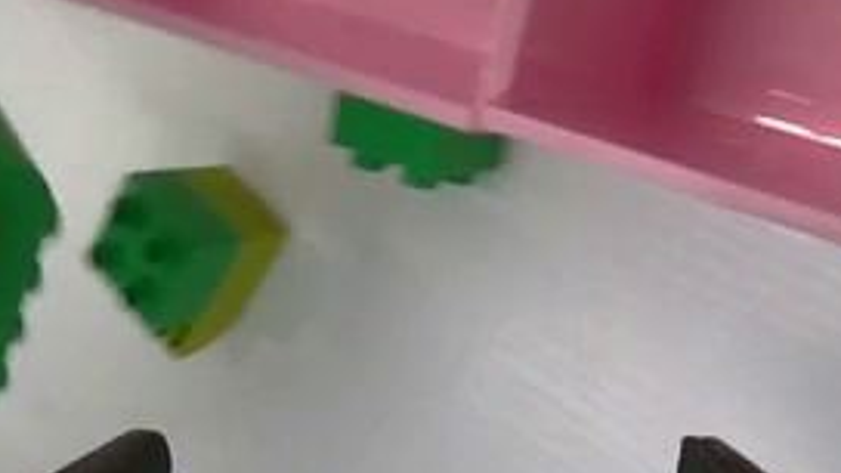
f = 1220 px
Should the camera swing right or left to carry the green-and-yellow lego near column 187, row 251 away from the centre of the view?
right
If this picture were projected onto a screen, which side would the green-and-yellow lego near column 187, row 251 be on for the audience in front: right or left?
left
